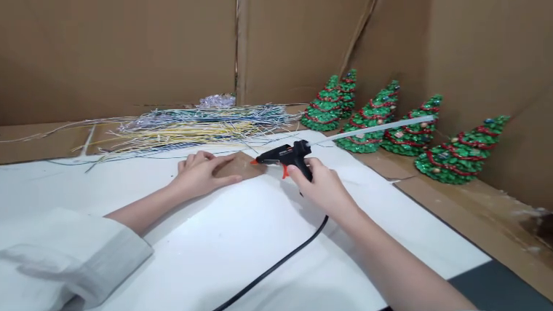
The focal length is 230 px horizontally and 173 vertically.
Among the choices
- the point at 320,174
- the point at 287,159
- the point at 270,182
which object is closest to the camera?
the point at 320,174

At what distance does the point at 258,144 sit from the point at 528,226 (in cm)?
47.8

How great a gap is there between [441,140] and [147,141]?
2.112ft

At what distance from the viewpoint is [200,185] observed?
340 mm

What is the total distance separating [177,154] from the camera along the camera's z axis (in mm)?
450

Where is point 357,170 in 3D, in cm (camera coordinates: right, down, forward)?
(15.9, 3.9, 46.9)

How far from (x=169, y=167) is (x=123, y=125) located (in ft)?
0.66

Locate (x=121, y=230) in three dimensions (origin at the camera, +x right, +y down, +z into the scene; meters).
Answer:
(-0.173, 0.111, 0.251)

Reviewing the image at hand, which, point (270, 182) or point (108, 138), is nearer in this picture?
point (270, 182)

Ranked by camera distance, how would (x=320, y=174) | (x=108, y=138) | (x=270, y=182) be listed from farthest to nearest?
(x=108, y=138), (x=270, y=182), (x=320, y=174)

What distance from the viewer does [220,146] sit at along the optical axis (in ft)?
1.57

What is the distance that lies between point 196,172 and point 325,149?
296mm

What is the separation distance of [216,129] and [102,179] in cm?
24.5

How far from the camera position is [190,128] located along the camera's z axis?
49.6cm

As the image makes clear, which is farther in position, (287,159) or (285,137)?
(285,137)

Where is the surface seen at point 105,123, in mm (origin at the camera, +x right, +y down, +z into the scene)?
(-398, -100, 499)

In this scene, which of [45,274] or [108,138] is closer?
[45,274]

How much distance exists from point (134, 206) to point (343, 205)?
0.851ft

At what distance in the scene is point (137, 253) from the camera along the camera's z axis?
25.8cm

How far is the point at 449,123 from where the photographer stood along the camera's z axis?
1.713 feet

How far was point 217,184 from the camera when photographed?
1.218ft

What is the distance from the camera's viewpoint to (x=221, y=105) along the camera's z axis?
2.111 ft

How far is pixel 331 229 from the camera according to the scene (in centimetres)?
34.3
